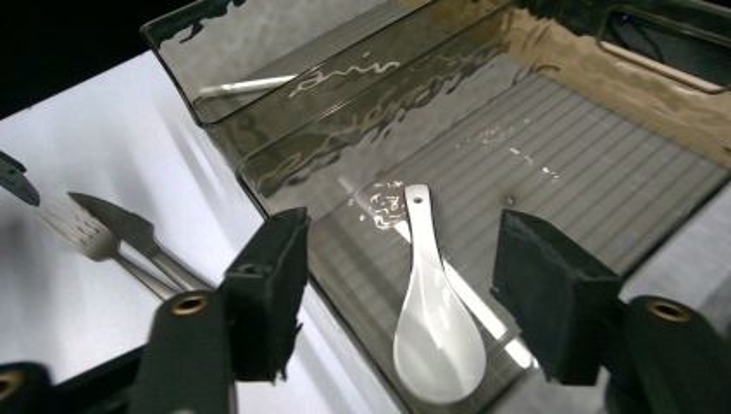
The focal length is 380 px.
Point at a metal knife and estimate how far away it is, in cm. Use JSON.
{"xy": [130, 228], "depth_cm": 27.6}
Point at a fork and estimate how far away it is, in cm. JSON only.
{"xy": [68, 218], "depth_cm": 29.4}
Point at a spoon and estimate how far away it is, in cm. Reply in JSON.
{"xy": [440, 359], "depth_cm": 17.6}
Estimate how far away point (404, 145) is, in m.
0.279
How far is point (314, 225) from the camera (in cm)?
25.5
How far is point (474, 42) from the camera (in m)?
0.288
